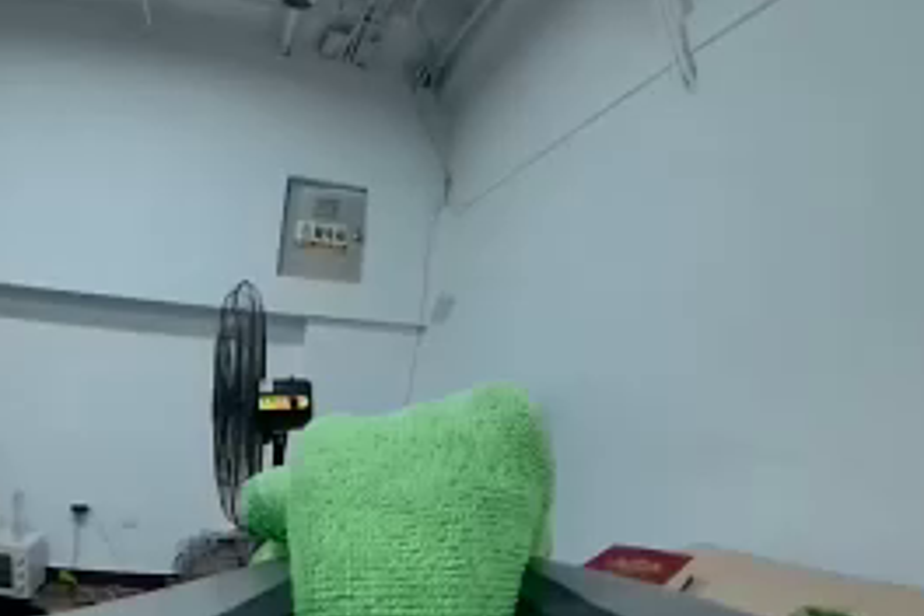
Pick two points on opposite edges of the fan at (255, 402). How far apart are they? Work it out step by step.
True size ≈ 31.3 cm
Edges: (215, 402), (313, 402)
Apparent size = 313 - 215 = 98 px
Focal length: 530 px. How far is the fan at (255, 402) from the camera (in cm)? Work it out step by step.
Distance from the camera = focal length · true size / apparent size = 530 · 31.3 / 98 = 169.3 cm
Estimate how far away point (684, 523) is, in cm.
130.6
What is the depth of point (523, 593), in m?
0.087
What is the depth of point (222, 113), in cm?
277.2
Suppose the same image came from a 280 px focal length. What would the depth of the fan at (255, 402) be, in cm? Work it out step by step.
Distance from the camera = focal length · true size / apparent size = 280 · 31.3 / 98 = 89.4 cm
